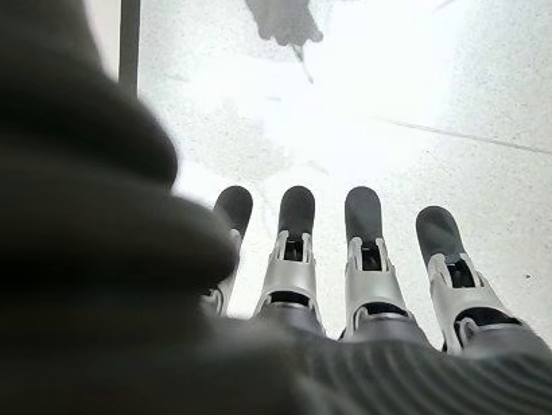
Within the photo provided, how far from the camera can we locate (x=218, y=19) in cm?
53.2

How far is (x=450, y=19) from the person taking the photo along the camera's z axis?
0.506 meters

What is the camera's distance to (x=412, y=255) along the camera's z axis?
0.625 metres

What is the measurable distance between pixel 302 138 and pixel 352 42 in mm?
146

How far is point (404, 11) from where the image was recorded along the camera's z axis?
20.00 inches

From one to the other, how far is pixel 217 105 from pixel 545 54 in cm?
44.6

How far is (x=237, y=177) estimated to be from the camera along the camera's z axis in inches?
23.99

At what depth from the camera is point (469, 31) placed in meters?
0.508

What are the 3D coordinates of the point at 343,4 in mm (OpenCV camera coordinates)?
(89, -266, 512)

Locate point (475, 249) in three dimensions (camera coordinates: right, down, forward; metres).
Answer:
(0.309, 0.065, 0.610)

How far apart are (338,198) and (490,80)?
0.263 meters

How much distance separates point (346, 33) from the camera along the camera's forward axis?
1.718 feet

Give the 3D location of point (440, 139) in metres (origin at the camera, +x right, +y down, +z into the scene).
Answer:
(0.236, -0.098, 0.560)

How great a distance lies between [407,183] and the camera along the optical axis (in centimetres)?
58.8

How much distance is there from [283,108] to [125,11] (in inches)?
9.17

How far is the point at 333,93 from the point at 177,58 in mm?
223

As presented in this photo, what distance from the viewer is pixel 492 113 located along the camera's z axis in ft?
1.768

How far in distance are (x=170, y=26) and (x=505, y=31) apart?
44.4 centimetres
